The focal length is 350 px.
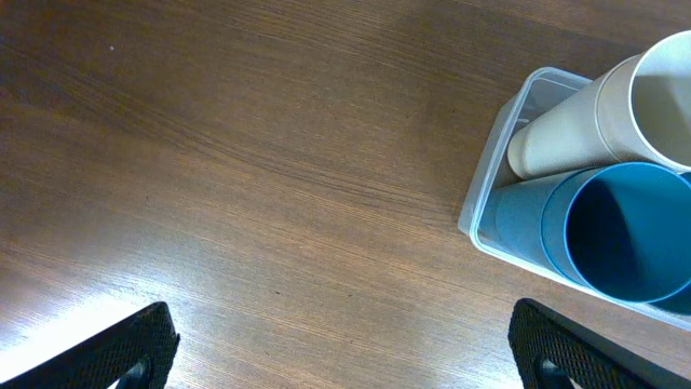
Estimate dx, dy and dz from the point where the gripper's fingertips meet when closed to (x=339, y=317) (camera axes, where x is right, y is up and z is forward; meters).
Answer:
(-0.007, -0.118, 0.341)

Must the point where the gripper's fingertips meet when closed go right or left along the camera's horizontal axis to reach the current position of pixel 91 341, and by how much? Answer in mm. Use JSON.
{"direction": "left", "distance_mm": 51}

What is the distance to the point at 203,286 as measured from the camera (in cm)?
44.7

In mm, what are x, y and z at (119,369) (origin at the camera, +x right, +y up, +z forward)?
(-47, -36, 72)

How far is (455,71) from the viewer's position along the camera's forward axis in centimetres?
43.1

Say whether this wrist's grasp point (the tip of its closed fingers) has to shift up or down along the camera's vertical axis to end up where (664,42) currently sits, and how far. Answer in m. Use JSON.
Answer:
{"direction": "up", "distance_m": 0.130}

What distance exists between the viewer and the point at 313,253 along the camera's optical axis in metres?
0.439

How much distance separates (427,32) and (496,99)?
119mm

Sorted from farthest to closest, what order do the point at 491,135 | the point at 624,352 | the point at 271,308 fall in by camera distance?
the point at 271,308, the point at 491,135, the point at 624,352

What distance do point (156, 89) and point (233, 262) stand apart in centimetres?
24.7

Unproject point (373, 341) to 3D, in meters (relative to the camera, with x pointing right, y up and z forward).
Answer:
(0.033, -0.182, 0.433)

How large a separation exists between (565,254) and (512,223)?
0.286 feet

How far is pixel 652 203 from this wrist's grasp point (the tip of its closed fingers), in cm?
26.5

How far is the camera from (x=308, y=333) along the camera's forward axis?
43.8cm

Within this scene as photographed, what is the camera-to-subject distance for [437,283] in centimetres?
42.9

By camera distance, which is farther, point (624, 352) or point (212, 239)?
point (212, 239)

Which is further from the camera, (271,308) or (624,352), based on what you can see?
(271,308)

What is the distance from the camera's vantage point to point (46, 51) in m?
0.464

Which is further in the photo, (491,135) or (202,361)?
(202,361)

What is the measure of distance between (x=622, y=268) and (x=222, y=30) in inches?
19.36

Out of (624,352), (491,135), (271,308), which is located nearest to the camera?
(624,352)

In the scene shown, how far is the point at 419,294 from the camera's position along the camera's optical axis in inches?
16.95

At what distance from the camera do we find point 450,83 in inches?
16.97

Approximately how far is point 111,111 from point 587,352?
546 mm

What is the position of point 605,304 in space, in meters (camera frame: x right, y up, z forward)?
(0.311, -0.131, 0.417)

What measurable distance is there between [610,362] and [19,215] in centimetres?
62.8

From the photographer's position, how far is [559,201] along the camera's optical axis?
237mm
